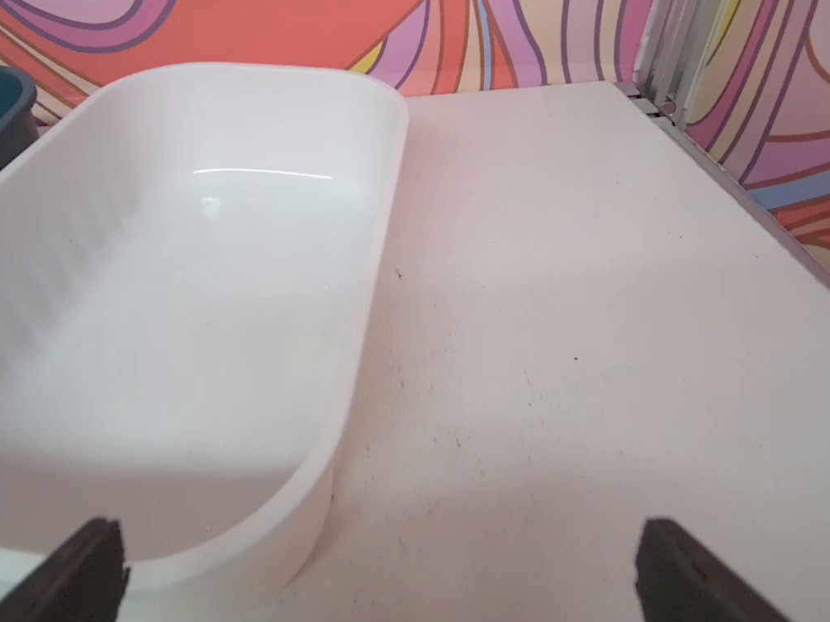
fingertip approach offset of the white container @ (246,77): 249 millimeters
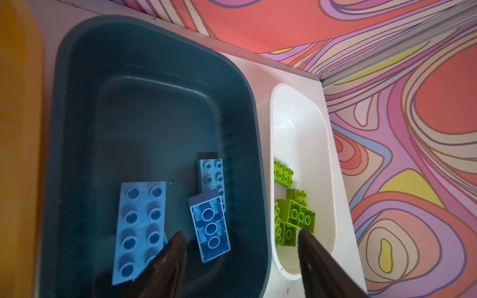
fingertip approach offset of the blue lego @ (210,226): 59 millimeters
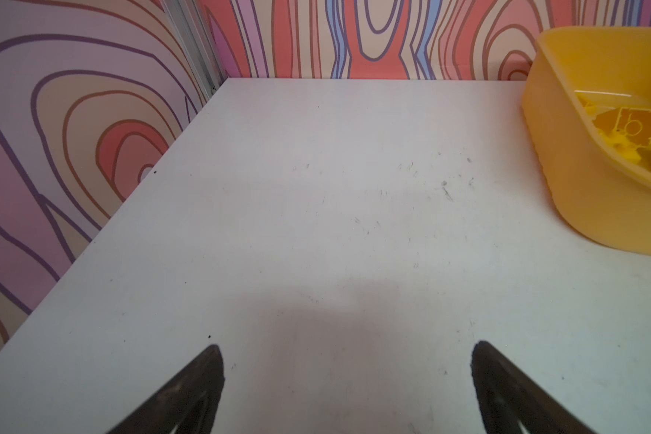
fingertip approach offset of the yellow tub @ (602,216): 90 millimeters
